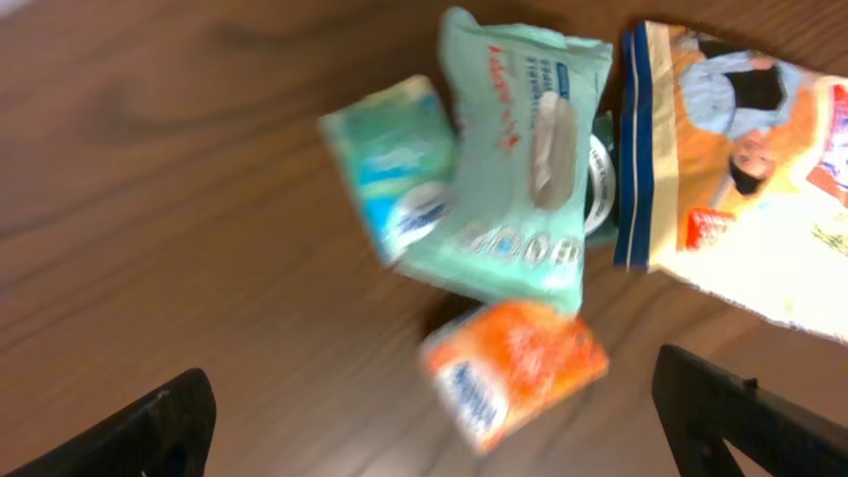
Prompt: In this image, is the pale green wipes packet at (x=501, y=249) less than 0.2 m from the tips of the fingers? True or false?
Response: True

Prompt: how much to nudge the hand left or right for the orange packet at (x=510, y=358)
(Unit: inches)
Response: From here, 1.6 in to the right.

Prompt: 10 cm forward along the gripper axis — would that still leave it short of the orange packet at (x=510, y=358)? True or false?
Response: False

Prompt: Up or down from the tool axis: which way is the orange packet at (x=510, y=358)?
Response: Move down.

